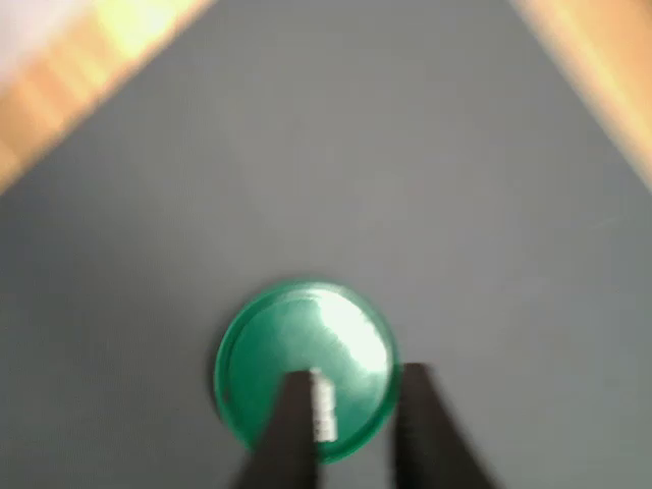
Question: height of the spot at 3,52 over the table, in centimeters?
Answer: 0.0 centimetres

